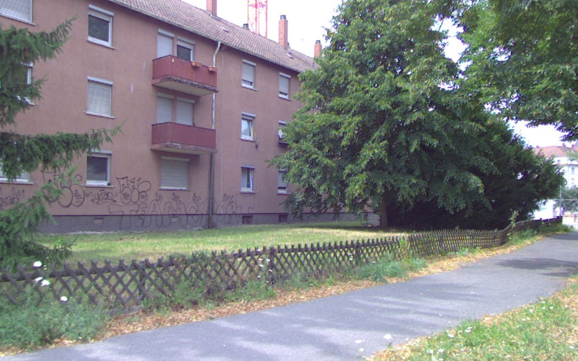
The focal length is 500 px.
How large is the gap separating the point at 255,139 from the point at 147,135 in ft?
25.6

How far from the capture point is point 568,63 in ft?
35.7

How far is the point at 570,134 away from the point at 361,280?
21.3 meters

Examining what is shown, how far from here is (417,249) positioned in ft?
38.7

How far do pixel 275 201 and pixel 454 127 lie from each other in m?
11.0

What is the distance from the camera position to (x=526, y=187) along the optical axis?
26.6 meters

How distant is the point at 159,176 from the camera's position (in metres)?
21.9

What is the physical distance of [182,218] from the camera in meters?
23.1

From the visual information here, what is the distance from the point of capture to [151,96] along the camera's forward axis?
21.6m

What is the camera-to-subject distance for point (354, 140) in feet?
78.4

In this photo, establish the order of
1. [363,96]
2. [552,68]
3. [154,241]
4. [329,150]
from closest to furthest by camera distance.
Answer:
[552,68], [154,241], [363,96], [329,150]

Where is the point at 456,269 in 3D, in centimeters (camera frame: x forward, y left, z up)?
(1120, -347, -180)

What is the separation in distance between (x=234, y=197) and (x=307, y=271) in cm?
1819

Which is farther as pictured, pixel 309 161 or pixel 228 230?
pixel 309 161

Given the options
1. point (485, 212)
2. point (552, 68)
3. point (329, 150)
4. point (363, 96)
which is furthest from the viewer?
point (485, 212)

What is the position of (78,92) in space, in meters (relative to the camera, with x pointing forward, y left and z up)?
(18.45, 8.05, 3.26)

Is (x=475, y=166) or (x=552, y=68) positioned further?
(x=475, y=166)

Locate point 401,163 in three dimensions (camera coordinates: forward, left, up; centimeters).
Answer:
(2202, -459, 65)

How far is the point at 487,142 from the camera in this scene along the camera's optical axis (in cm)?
2363

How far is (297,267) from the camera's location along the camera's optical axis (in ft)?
26.8

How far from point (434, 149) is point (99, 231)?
15.9m

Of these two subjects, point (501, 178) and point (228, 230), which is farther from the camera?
point (501, 178)

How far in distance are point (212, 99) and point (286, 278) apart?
18.2m
